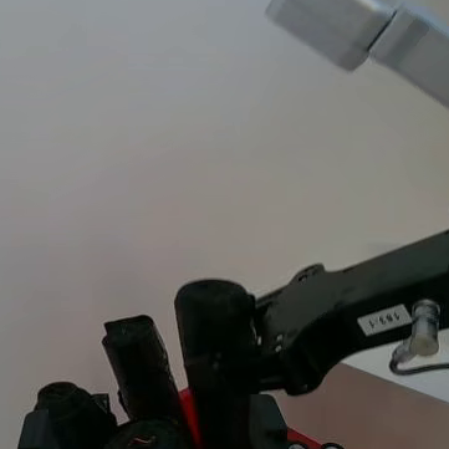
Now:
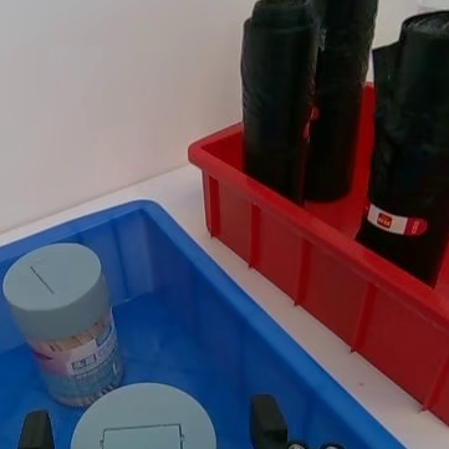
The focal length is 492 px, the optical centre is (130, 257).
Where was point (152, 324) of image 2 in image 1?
out of view
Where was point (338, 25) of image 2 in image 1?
[134, 375]
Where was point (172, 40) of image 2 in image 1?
[37, 375]
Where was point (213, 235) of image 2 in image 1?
out of view
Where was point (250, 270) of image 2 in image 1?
out of view
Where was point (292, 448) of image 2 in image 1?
on the gripper
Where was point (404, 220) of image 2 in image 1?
out of view
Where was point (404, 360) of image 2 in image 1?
out of view
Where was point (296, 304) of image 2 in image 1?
out of view
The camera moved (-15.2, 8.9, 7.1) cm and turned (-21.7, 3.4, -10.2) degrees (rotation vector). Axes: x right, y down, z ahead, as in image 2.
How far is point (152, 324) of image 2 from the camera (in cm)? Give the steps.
In image 1: out of view, so can't triangulate
Estimated depth ≈ 30.7 cm
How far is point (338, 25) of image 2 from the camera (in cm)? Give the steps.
In image 1: (134, 375)
Lens distortion: small
With the camera's turn undone = (134, 375) rotated by (21.7, -3.4, 10.2) degrees = (101, 183)
Disparity in x = 101 - 338 = -237 px
Pixels from centre = 101 - 130 = -29 px
Depth = (focal length * move right - pixels from centre * move ahead) / disparity = (492 * (-15.2) - (-29) * 7.1) / (-237) = (-7478.4 - (-205.9)) / (-237) = -7272.5 / (-237) = 30.7 cm
